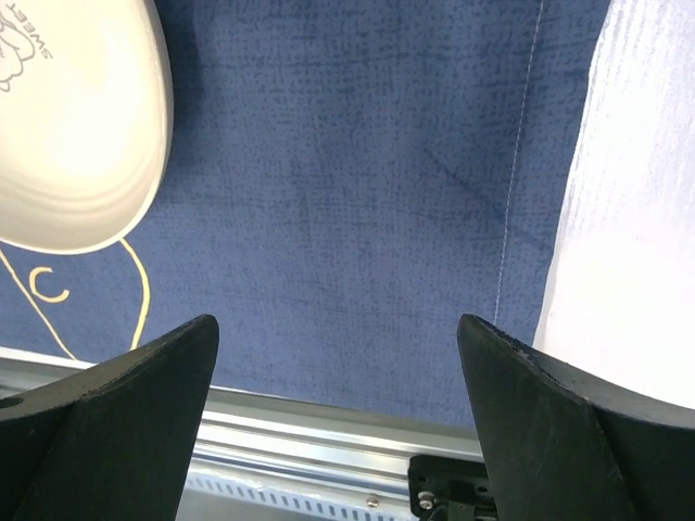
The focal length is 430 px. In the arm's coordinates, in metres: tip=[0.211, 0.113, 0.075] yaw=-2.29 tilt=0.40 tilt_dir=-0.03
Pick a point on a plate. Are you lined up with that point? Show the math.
Plate: at (88, 107)
Where the gripper would land: (371, 239)
Gap right in the picture ≈ -0.136 m
Gap up in the picture ≈ 0.051 m
Picture right, in the arm's axes = (cos(yaw), sin(yaw)) = (cos(-2.29), sin(-2.29)) = (-0.659, -0.752)
Picture up, in the arm's axes = (-sin(yaw), cos(yaw)) = (0.752, -0.659)
Move = gap right * picture right + gap up * picture up = -0.136 * (-0.659, -0.752) + 0.051 * (0.752, -0.659) = (0.128, 0.069) m
Goal = tip + move = (0.211, 0.113) + (0.128, 0.069) = (0.339, 0.182) m
Distance to move = sqrt(0.128^2 + 0.069^2) = 0.145 m
Lined up (within 0.02 m)? 0.145 >= 0.02, so no
